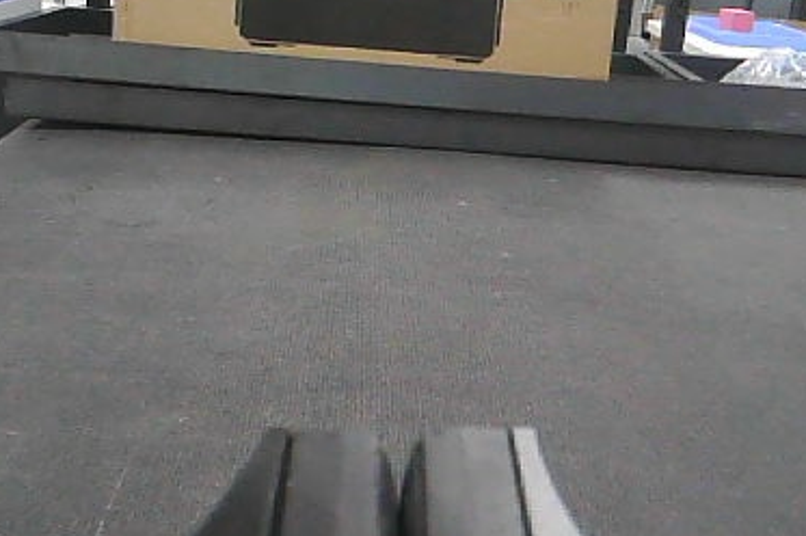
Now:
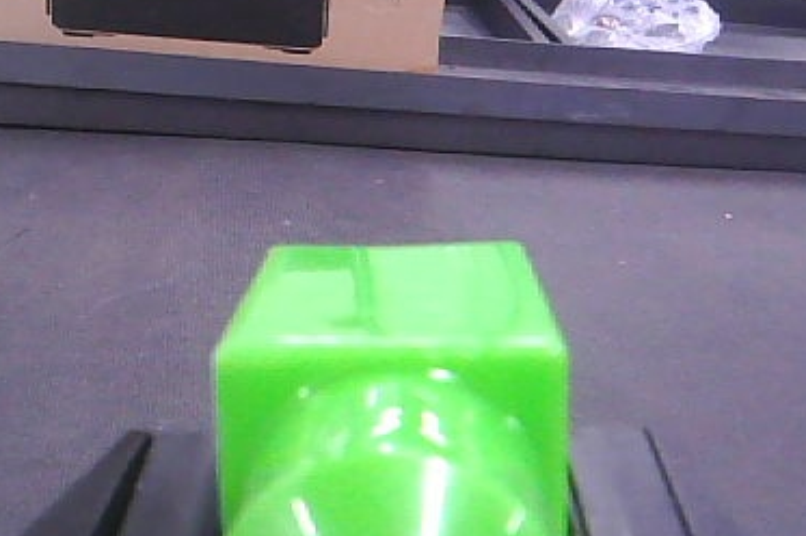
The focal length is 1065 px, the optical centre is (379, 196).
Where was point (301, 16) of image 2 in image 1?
[474, 25]
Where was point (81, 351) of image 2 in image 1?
[268, 279]
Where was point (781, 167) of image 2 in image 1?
out of view
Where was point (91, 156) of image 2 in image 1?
[271, 154]
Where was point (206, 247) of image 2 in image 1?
[384, 217]
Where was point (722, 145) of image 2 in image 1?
out of view
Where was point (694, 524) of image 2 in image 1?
on the gripper
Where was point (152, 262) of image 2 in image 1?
[333, 225]
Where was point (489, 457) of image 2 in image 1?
out of view
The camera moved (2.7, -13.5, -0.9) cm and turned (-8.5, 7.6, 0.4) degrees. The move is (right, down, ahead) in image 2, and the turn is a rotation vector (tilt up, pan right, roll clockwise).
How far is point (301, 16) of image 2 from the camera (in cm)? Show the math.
Match in image 1: (474, 25)
Lens distortion: small
With the camera's turn undone = (474, 25) rotated by (8.5, -7.6, -0.4) degrees = (331, -142)
Disparity in y = -142 - 16 = -158 px
Pixels from centre = -142 - 196 = -338 px
Depth = (focal length * move down - pixels from centre * move ahead) / disparity = (1065 * (-13.5) - (-338) * (-0.9)) / (-158) = (-14377.5 - 304.2) / (-158) = -14681.7 / (-158) = 92.9 cm
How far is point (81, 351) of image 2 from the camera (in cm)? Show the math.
Match in image 1: (268, 279)
Lens distortion: small
With the camera's turn undone = (268, 279) rotated by (8.5, -7.6, -0.4) degrees = (122, 122)
Disparity in y = 122 - 351 = -229 px
Pixels from centre = 122 - 196 = -74 px
Depth = (focal length * move down - pixels from centre * move ahead) / disparity = (1065 * (-13.5) - (-74) * (-0.9)) / (-229) = (-14377.5 - 66.6) / (-229) = -14444.1 / (-229) = 63.1 cm
